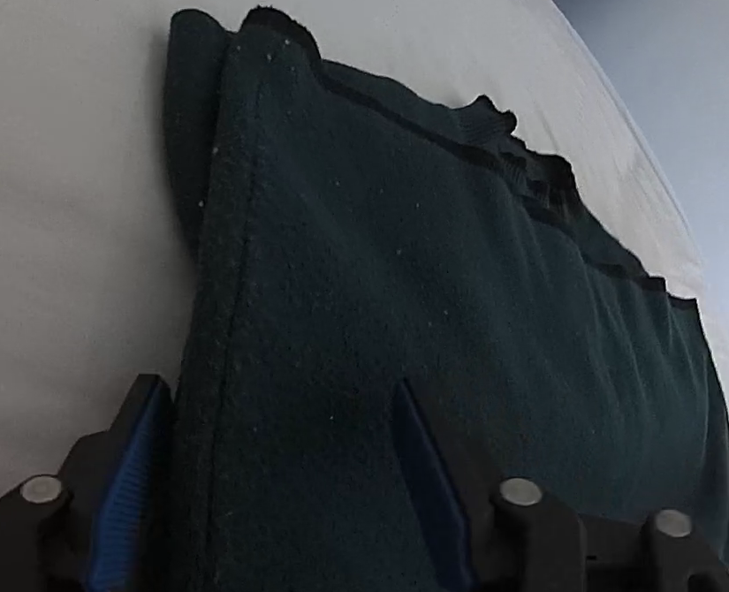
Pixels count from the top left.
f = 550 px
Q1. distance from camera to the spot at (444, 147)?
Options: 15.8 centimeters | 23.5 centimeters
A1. 23.5 centimeters

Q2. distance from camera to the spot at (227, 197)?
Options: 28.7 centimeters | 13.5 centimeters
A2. 13.5 centimeters

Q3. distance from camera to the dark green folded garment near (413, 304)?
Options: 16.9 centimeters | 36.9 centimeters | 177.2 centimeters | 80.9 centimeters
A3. 16.9 centimeters

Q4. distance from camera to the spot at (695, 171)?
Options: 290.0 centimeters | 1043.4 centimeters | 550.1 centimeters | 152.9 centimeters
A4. 152.9 centimeters

